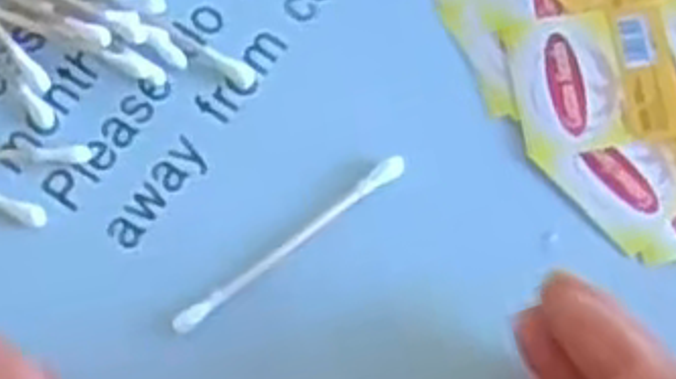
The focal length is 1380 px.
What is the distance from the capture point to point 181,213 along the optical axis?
0.362 metres

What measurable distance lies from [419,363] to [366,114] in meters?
0.070

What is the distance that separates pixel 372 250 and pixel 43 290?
85 mm

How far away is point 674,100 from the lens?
14.65 inches

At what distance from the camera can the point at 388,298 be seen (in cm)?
35.1

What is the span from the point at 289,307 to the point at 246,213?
2.9 centimetres

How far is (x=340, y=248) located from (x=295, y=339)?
0.027m

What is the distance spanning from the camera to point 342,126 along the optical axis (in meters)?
0.371

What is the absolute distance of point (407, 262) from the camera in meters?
0.356

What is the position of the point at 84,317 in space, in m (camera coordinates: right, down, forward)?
(-0.065, 0.033, 0.350)

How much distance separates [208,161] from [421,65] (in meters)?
0.063

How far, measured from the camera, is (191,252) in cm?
35.8

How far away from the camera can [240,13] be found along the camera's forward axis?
38.3 cm

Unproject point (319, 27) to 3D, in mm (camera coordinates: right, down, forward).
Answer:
(-5, -44, 381)

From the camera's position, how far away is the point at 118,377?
0.342 metres

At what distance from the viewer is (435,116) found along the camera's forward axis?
1.220 ft

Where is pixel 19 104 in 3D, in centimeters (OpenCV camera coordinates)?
(-8.6, -2.3, 37.1)

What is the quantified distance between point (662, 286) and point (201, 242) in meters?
0.120
